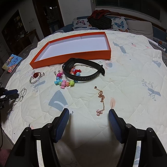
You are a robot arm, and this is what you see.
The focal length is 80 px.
<question>Work out how far the point at column 111, row 48 is from the camera's viewpoint. In millimeters, please. Format: JSON</question>
<answer>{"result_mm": 255}</answer>
<question>What's the range from the camera to the point at column 86, row 74? In millimeters, please. Format: JSON</question>
<answer>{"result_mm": 191}</answer>
<question>Along the viewing direction, how far away is the point at column 47, row 31? In millimeters, please. Format: JSON</question>
<answer>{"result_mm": 2105}</answer>
<question>please estimate depth for the point at column 142, row 96
In millimeters, please. Format: JSON</question>
<answer>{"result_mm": 131}</answer>
<question>The point at column 111, row 48 from the point at column 47, row 31, distance? In millimeters, please. Format: JSON</question>
<answer>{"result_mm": 2847}</answer>
<question>Pick the nearer of the point at column 129, row 31 and the point at column 150, row 106. Format: JSON</question>
<answer>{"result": "point at column 150, row 106"}</answer>
